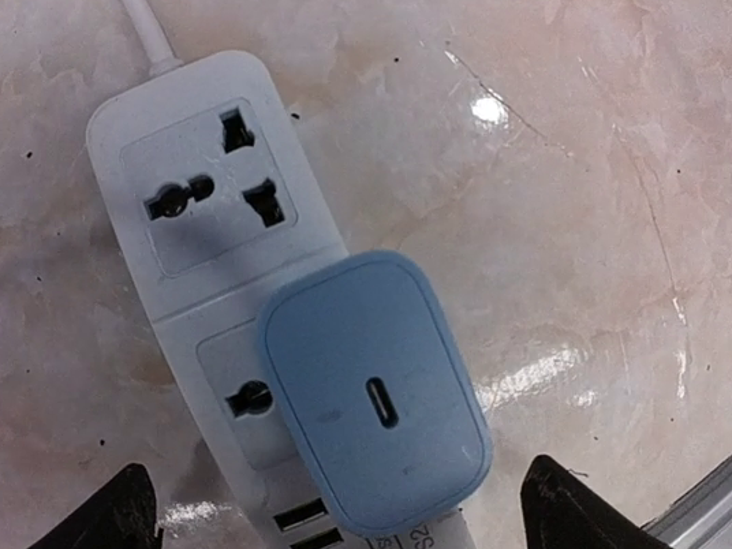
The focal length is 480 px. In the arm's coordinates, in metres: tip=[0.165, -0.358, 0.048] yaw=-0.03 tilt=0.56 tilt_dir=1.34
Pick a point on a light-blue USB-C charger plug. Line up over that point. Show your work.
Light-blue USB-C charger plug: pixel (372, 393)
Spot straight below the gripper: (338, 489)
Gap right in the image ≈ 0.001 m
Gap up in the image ≈ 0.028 m
Image right, in the arm's axes = (cos(yaw), sin(yaw)) = (cos(-0.03), sin(-0.03)) = (1.000, -0.030)
Image up, in the arm's axes = (-sin(yaw), cos(yaw)) = (0.030, 1.000)
Move = gap right · image right + gap up · image up = 0.001 · (1.000, -0.030) + 0.028 · (0.030, 1.000) = (0.002, 0.028) m
New position = tip + move = (0.165, -0.358) + (0.002, 0.028) = (0.167, -0.330) m
Distance to move = √(0.002² + 0.028²) = 0.028 m
Lined up before the move (within 0.02 m)? 0.028 ≥ 0.02, so no
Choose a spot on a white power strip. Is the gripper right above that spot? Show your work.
White power strip: pixel (187, 216)
Spot straight below the gripper: (338, 489)
Gap right in the image ≈ -0.032 m
Gap up in the image ≈ 0.060 m
Image right, in the arm's axes = (cos(yaw), sin(yaw)) = (cos(-0.03), sin(-0.03)) = (1.000, -0.030)
Image up, in the arm's axes = (-sin(yaw), cos(yaw)) = (0.030, 1.000)
Move = gap right · image right + gap up · image up = -0.032 · (1.000, -0.030) + 0.060 · (0.030, 1.000) = (-0.030, 0.061) m
New position = tip + move = (0.165, -0.358) + (-0.030, 0.061) = (0.135, -0.297) m
Distance to move = √((-0.030)² + 0.061²) = 0.068 m
Lined up (within 0.02 m)? 0.068 ≥ 0.02, so no
